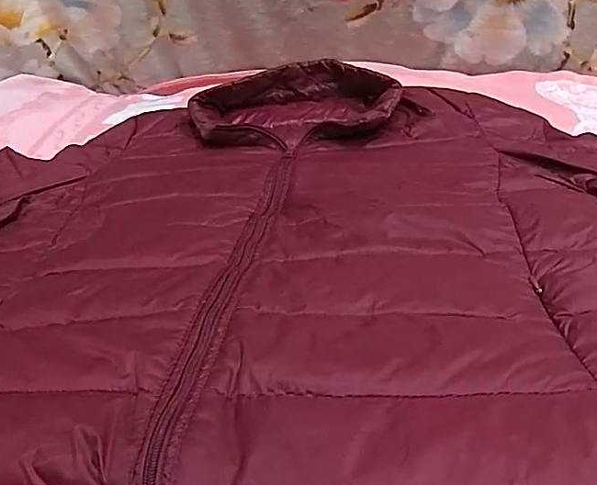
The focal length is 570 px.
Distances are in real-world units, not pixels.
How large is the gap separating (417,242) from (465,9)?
509 mm

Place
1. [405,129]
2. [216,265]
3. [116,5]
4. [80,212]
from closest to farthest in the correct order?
[216,265]
[80,212]
[405,129]
[116,5]

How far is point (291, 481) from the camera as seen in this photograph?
0.601 feet

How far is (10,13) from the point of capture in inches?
29.81

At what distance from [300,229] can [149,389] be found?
0.182 m

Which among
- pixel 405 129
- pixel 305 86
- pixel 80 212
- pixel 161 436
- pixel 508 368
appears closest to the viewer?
pixel 161 436

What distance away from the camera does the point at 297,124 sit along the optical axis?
616 mm

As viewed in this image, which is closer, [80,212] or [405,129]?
[80,212]

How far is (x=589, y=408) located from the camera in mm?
199

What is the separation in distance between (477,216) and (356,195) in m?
0.099

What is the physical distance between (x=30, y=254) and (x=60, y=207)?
0.085 meters

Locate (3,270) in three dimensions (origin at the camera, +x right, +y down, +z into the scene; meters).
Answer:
(-0.229, 0.011, 0.396)

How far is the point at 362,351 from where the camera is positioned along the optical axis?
245mm

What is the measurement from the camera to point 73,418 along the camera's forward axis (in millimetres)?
215

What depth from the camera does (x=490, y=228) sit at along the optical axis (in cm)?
35.1

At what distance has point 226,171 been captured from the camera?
19.89 inches

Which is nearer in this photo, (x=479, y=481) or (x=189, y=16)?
(x=479, y=481)

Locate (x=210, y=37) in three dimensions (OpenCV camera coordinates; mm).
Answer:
(-134, -299, 778)

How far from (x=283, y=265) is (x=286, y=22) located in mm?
527

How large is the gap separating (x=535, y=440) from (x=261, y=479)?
0.336 ft

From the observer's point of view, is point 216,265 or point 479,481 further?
point 216,265

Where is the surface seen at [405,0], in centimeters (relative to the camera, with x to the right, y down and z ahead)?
(12.9, -33.4, 71.2)

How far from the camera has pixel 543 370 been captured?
0.744 feet
